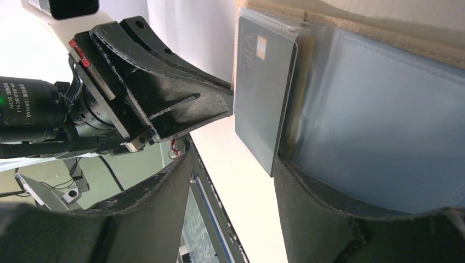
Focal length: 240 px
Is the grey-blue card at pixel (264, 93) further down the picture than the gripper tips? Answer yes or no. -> no
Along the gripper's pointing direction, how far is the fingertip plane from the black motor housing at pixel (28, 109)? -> around 0.06 m
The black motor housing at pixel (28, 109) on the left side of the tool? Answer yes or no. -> yes
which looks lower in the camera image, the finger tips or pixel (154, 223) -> pixel (154, 223)
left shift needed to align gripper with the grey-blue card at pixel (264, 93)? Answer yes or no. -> no
